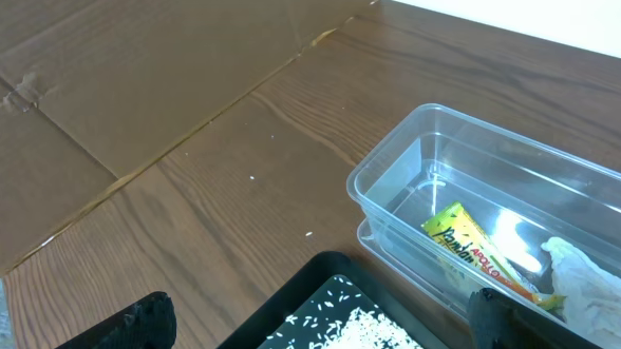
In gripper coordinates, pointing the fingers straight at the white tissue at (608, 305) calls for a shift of 22.8 centimeters to the right and 12.8 centimeters down.
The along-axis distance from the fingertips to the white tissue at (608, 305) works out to 12.9 centimeters.
